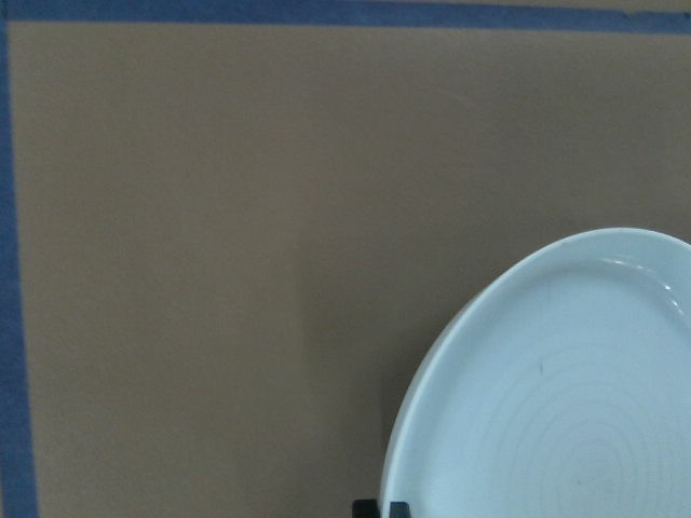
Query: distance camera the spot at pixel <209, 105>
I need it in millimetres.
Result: 174 mm
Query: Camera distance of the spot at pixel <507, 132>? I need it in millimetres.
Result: 195 mm
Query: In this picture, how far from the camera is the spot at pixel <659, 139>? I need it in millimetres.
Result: 210 mm
